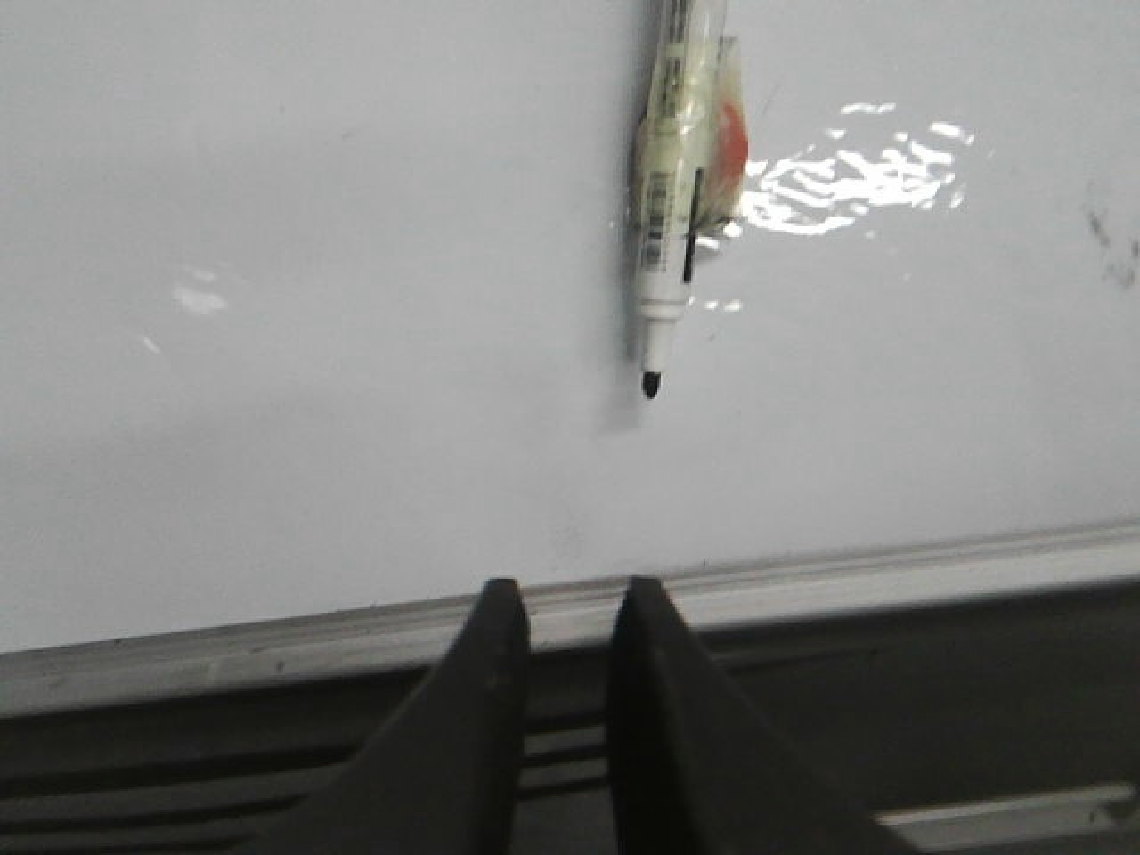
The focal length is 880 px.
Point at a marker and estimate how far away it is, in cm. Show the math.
Position in the image: (683, 111)
Opposite edges: (635, 195), (700, 200)
Size in pixels = sqrt((700 - 635)**2 + (200 - 195)**2) = 65 px
Real size ~ 1.6 cm
Depth = focal length * real size / size in pixels = 880 * 1.6 / 65 = 21.7 cm
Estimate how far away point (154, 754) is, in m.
0.253
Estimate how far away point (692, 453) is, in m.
0.252
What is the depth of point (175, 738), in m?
0.254
